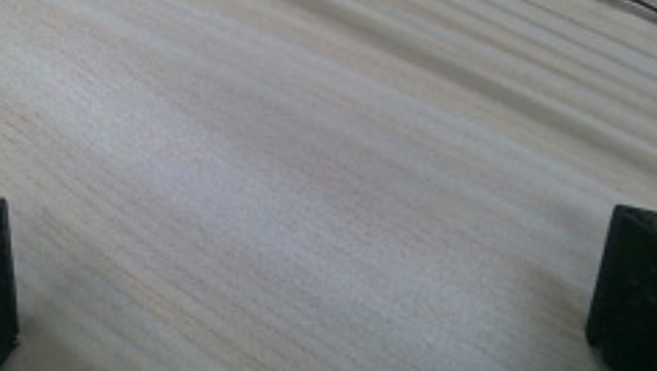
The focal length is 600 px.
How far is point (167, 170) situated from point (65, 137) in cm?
2.1

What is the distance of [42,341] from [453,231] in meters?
0.073

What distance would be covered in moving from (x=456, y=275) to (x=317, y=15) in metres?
0.061

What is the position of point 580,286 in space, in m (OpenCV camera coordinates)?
(0.043, 0.017, 0.112)

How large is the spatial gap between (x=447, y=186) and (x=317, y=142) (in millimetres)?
26

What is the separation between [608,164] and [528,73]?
24 millimetres

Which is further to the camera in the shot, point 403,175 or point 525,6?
point 525,6

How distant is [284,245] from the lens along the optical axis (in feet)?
0.351

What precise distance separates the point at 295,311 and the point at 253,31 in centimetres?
6.0

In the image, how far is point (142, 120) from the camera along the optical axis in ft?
0.373

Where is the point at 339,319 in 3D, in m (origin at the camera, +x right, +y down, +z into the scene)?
(0.001, 0.023, 0.103)

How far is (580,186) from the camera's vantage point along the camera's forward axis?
12.0 centimetres

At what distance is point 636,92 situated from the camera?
132 millimetres

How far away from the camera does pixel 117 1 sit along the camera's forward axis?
12.5 centimetres

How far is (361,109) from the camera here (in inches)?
4.77

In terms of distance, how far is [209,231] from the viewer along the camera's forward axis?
106 millimetres

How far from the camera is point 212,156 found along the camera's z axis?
11.2 cm

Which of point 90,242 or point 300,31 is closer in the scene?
point 90,242

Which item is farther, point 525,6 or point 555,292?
point 525,6

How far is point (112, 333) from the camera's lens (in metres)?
0.096

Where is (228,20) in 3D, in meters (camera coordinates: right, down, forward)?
(-0.021, -0.035, 0.126)
